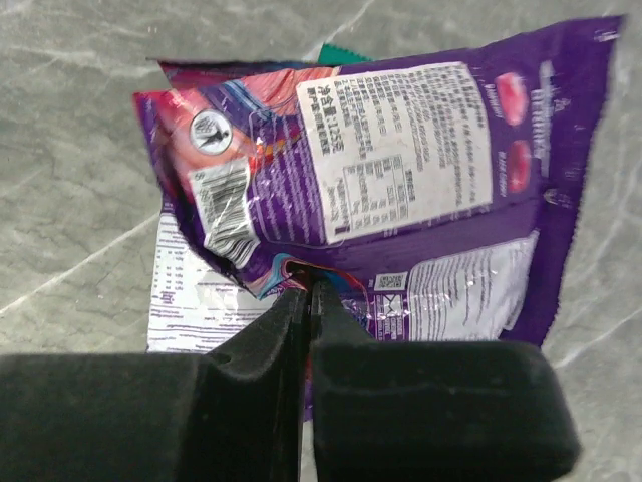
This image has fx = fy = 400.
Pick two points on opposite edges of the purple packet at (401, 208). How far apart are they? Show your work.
True size: about 14.2 cm
Endpoints: (190, 244), (583, 177)
Size in pixels = sqrt((583 - 190)^2 + (244 - 177)^2) = 399 px
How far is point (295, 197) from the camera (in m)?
0.116
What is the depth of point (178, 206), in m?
0.116
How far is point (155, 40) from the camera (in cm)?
18.6
